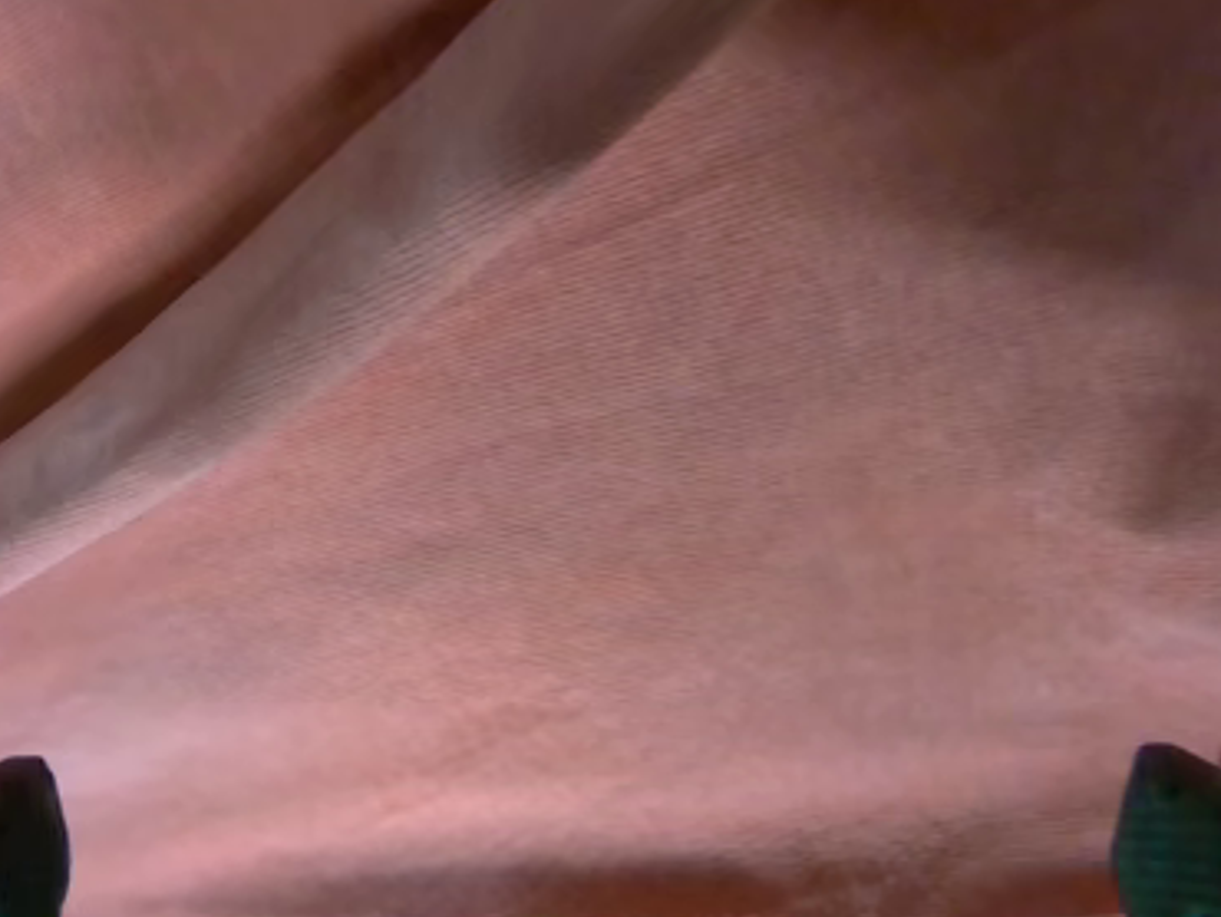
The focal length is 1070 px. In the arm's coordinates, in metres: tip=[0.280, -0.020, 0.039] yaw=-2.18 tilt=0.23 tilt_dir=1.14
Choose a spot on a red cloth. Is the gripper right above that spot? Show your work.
Red cloth: at (625, 486)
Spot straight below the gripper: (672, 537)
Error right in the picture ≈ -0.007 m
Error up in the picture ≈ 0.008 m
Picture right, in the arm's axes = (cos(yaw), sin(yaw)) = (cos(-2.18), sin(-2.18)) = (-0.572, -0.820)
Picture up, in the arm's axes = (-sin(yaw), cos(yaw)) = (0.820, -0.572)
Move = error right × picture right + error up × picture up = -0.007 × (-0.572, -0.820) + 0.008 × (0.820, -0.572) = (0.011, 0.001) m
Goal = tip + move = (0.280, -0.020) + (0.011, 0.001) = (0.291, -0.019) m
Length of the move = √(0.011² + 0.001²) = 0.011 m
Lined up (within 0.02 m)? 0.011 < 0.02, so yes
